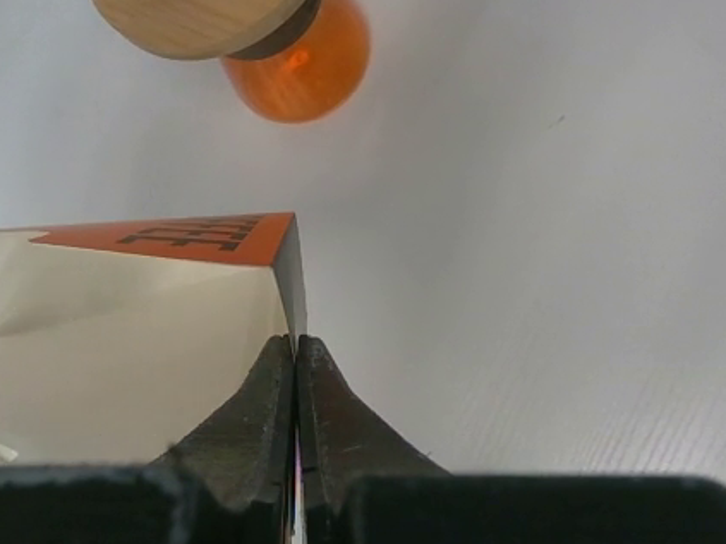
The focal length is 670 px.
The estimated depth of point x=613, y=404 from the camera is 0.349 meters.
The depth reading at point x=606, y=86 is 0.373 meters.
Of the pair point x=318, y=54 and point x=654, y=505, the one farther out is point x=318, y=54.
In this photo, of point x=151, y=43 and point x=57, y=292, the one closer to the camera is point x=57, y=292.
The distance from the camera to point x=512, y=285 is 0.369 meters.
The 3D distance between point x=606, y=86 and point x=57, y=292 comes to 0.304 meters.
